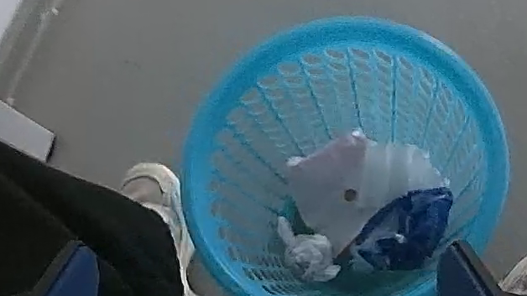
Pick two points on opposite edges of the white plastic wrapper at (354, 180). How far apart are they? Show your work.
Real size ≈ 14.3 cm
Opposite edges: (301, 215), (410, 145)
Size in pixels = √((410 − 301)² + (215 − 145)²) = 130 px
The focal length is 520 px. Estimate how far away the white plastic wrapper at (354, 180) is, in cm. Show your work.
Depth = focal length × real size ÷ size in pixels = 520 × 14.3 ÷ 130 = 57.2 cm
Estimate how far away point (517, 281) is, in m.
0.486
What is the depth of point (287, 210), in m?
0.612
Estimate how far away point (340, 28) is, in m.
0.454
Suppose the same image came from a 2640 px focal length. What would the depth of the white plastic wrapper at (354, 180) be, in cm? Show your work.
Depth = focal length × real size ÷ size in pixels = 2640 × 14.3 ÷ 130 = 290.4 cm
